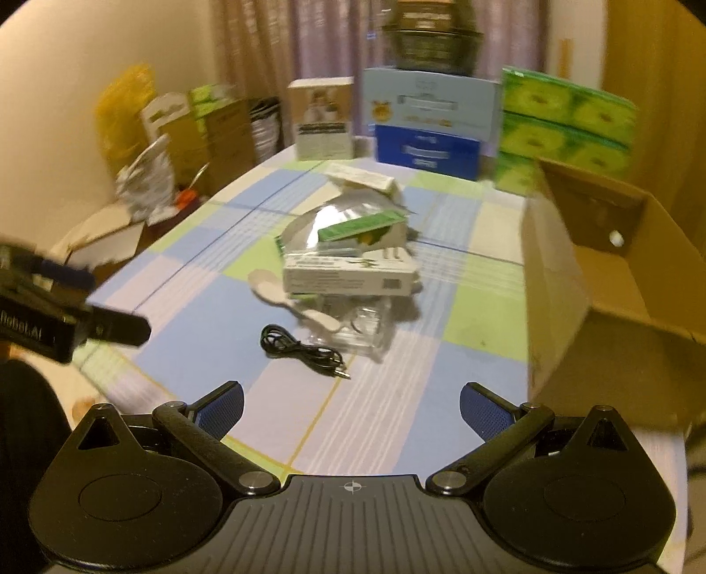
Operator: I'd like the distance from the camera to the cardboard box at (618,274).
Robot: roughly 39.3 centimeters
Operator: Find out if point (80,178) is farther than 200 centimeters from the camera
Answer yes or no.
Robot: no
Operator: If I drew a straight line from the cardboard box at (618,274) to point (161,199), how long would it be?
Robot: roughly 138.6 centimeters
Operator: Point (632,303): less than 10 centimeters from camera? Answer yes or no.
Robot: no
